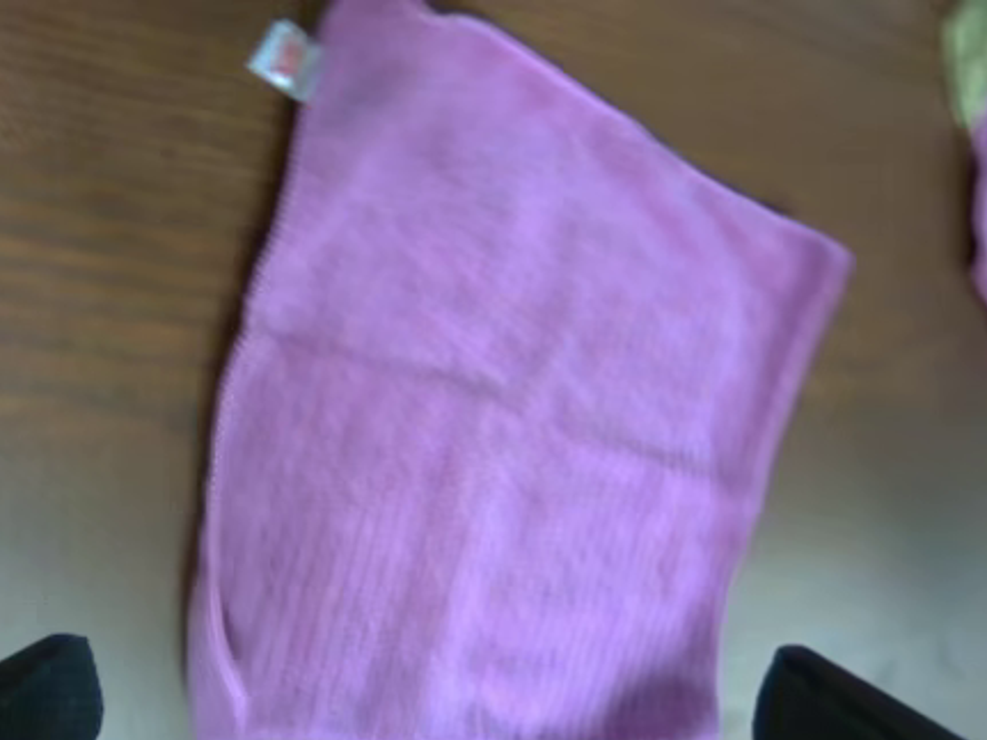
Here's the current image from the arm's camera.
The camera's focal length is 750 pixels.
Along the gripper's pointing direction, would the white tag at column 287, row 56 lie beyond a 20 inches advance? Return a boolean.

false

Along the gripper's pointing direction, would the fluffy purple terry cloth at column 537, row 310 lie beyond a 23 inches advance? Return a boolean.

false

Need to align with the white tag at column 287, row 56: what's my horizontal and vertical correction? Answer in a sentence.

You point straight at the white tag at column 287, row 56 after moving 1.9 inches to the left and 2.8 inches up.

Which way to the fluffy purple terry cloth at column 537, row 310 from the tool tip, left or right? Answer in a sentence.

Measured against the claw, the fluffy purple terry cloth at column 537, row 310 lies right.

